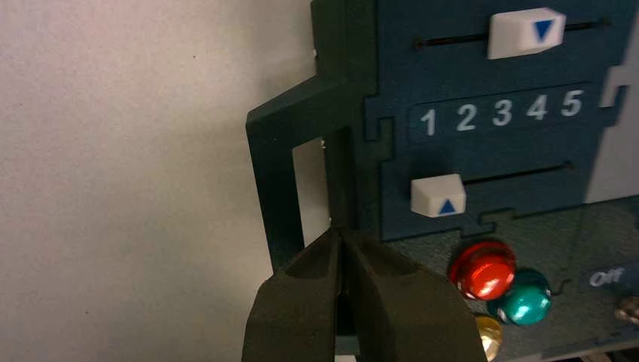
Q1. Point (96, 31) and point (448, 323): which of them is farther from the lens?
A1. Point (96, 31).

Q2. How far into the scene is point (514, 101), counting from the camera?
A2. Approximately 12.5 cm.

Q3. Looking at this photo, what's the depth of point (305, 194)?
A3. Approximately 21.4 cm.

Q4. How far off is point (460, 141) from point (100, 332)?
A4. Approximately 27.2 cm.

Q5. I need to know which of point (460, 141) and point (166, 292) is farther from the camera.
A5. Point (166, 292).

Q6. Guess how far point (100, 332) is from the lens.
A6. Approximately 23.7 cm.

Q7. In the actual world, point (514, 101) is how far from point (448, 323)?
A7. Approximately 9.6 cm.

